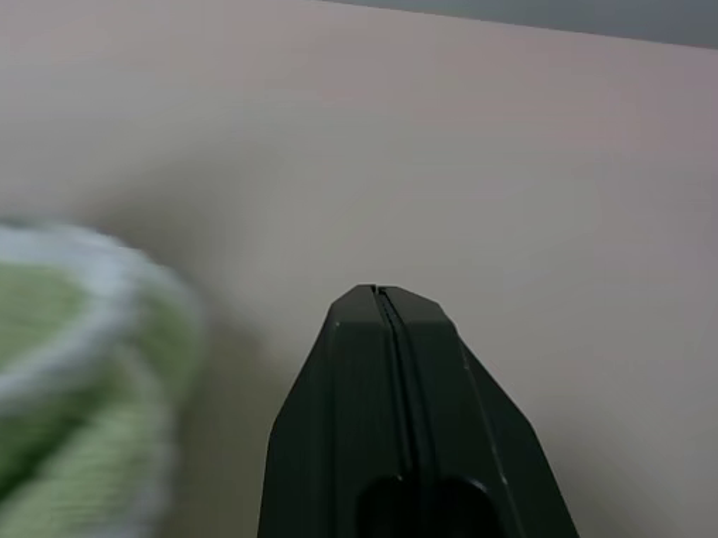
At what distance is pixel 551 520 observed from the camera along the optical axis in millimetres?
59

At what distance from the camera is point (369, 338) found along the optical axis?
0.073 meters

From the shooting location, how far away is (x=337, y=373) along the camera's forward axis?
6.8cm

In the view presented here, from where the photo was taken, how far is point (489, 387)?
0.069 meters

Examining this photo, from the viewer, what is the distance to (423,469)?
0.198 feet

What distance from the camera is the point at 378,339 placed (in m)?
0.073

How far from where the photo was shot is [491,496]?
0.192 ft

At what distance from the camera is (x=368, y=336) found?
0.241 ft

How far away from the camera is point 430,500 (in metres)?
0.061
